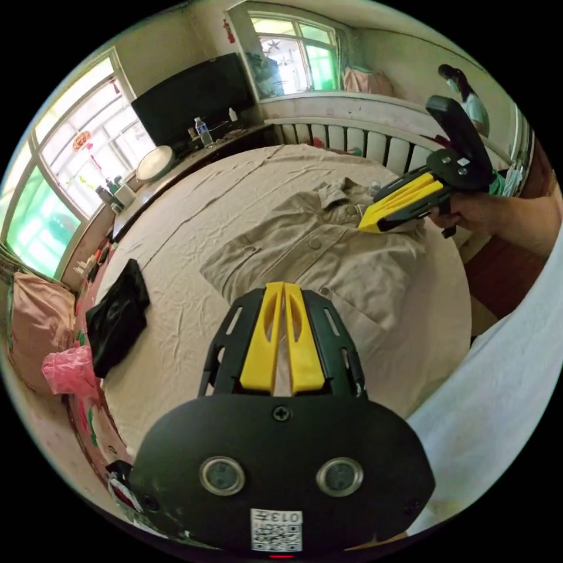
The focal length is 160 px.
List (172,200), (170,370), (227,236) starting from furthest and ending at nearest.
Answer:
(172,200) > (227,236) > (170,370)

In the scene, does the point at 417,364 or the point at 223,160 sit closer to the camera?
the point at 417,364

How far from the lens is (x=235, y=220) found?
0.453 meters

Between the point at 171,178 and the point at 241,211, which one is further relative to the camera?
the point at 171,178

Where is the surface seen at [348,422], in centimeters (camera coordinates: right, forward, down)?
(2.2, 4.2, 4.7)

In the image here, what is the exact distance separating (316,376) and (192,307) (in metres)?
0.368

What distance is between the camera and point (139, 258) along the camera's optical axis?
50.4cm

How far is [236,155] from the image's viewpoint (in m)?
0.750

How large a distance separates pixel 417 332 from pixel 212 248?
0.504 meters

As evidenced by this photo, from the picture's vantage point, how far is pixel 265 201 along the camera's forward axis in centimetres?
46.4

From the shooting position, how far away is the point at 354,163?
0.487 metres

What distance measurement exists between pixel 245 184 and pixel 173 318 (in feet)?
1.695

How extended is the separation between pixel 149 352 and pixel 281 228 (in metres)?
0.441

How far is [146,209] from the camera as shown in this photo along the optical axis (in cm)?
72.7

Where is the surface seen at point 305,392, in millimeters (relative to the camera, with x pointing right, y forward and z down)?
(9, 61, 45)

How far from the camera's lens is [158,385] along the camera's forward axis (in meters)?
0.273

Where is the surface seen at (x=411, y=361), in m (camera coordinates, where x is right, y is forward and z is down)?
(0.209, 0.203, 0.124)

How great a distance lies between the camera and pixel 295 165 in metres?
0.543

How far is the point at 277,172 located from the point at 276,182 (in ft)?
0.262

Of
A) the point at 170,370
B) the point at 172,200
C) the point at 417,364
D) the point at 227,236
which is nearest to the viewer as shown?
the point at 417,364

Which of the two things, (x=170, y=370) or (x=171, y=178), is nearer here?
(x=170, y=370)

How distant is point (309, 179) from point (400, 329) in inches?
20.08

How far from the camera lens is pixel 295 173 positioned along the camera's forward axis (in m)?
0.512
